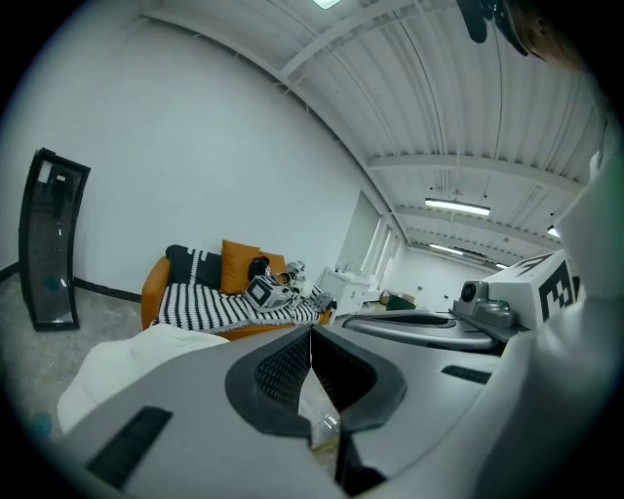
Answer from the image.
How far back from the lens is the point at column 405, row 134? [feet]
5.0 ft
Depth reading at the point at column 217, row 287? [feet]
4.0 ft
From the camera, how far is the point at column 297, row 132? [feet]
5.1 ft
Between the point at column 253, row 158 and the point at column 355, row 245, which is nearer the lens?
The point at column 253, row 158
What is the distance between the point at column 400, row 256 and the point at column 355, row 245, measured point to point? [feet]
11.7 ft
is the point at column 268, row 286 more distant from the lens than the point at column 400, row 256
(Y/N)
N
